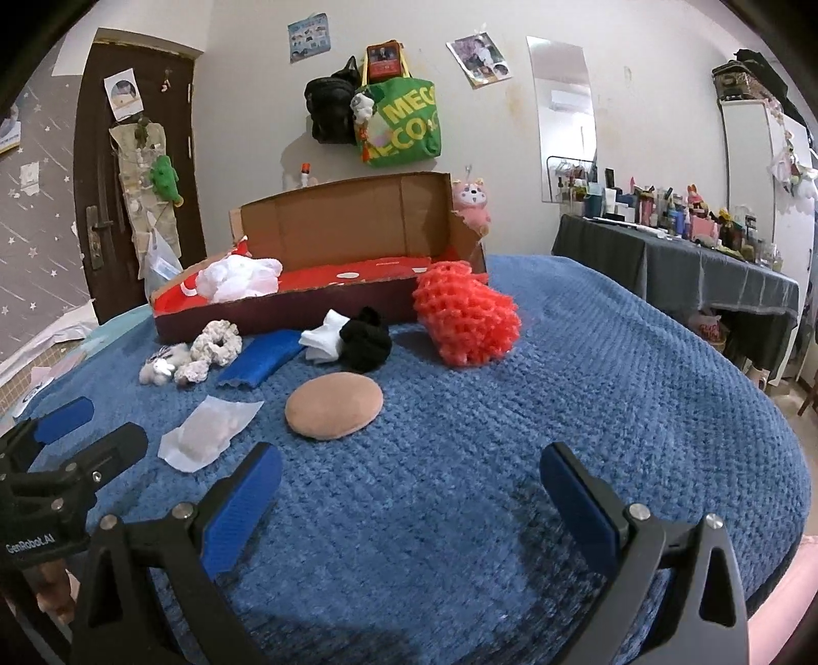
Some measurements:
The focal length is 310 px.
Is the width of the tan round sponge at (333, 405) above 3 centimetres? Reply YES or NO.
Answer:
YES.
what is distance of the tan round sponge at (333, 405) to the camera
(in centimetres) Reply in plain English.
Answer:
Roughly 15.8 centimetres.
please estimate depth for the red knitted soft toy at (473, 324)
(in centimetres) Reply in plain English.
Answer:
Depth: 18.1 centimetres.
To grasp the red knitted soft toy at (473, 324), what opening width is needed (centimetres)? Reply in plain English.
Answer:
About 5.1 centimetres, judging by the image.
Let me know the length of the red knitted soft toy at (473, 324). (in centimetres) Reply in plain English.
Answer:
I'd put the red knitted soft toy at (473, 324) at 7.6 centimetres.
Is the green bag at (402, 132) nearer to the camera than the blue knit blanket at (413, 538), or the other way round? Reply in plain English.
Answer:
The blue knit blanket is nearer the lens.
